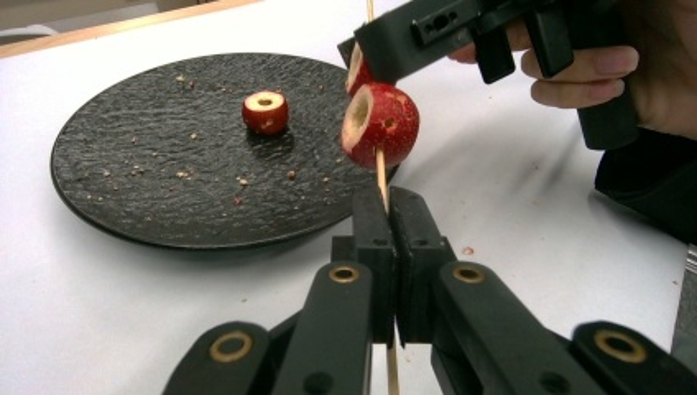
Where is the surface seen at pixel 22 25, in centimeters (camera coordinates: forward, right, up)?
(127.4, -117.0, 61.7)

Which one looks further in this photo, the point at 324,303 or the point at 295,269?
the point at 295,269

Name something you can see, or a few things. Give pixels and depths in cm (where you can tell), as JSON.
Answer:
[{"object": "skewer", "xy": [382, 185]}, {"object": "plate", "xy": [124, 165], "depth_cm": 20.4}]

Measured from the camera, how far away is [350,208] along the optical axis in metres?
0.183

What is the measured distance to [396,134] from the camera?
0.119m

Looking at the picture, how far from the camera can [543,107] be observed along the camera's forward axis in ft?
1.022

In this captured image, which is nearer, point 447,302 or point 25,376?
point 447,302

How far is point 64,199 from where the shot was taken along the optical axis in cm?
17.0

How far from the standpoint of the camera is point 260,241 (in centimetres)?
16.2

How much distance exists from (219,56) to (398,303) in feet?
0.926

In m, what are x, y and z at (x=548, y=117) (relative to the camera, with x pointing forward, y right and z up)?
(0.300, 0.169, 0.068)

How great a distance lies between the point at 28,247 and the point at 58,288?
0.035 m

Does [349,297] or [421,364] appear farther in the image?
[421,364]

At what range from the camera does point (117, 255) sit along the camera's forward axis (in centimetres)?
17.8

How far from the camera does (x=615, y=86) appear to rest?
165mm

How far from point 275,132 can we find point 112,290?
13.2cm

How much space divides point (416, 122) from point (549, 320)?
0.383 feet

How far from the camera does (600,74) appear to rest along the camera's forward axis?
16.0 centimetres
